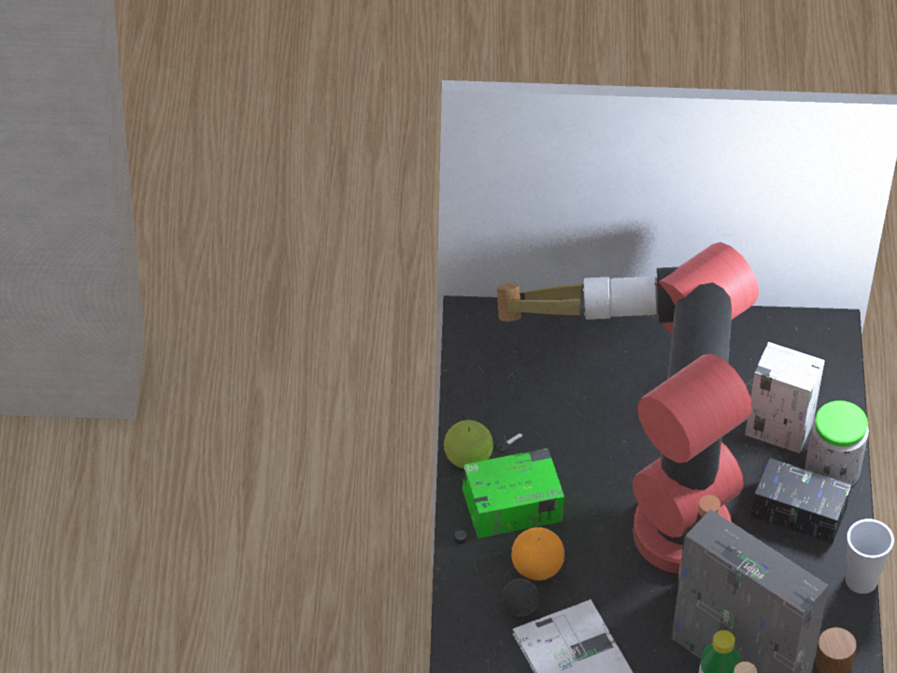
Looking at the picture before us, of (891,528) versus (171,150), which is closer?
(891,528)

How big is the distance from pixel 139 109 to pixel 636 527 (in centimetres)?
193.5

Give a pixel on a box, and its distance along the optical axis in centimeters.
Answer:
(513,493), 473.3 centimeters

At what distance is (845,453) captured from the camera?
4743 mm

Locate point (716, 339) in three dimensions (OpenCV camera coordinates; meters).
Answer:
(0.385, 0.005, 4.620)

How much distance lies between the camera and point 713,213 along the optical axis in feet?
15.975

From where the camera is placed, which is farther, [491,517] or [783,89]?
[783,89]

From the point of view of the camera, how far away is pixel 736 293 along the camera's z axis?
15.612ft

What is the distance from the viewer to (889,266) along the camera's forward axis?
239.67 inches

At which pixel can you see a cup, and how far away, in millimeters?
(867,554), 4714 millimeters

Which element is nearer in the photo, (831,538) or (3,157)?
(831,538)

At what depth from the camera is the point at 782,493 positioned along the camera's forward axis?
4.747m

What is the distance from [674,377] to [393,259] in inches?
63.95

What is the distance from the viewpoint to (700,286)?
15.521 feet

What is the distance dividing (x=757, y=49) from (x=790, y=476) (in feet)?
6.039

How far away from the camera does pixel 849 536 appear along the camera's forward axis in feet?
15.263

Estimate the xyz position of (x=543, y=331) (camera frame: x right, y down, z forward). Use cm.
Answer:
(14.8, -0.8, 500.3)

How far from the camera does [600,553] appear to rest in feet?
15.577

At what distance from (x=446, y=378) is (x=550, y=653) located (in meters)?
0.528
